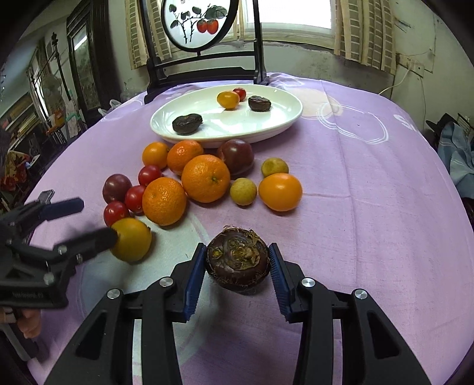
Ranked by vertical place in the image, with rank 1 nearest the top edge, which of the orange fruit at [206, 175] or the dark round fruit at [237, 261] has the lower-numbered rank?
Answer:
the orange fruit
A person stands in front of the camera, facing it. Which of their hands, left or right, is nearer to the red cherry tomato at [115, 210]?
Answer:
right
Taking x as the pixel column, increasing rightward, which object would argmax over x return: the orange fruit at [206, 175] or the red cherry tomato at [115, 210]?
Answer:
the orange fruit
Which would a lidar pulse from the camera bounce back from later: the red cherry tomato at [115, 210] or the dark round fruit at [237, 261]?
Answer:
the red cherry tomato
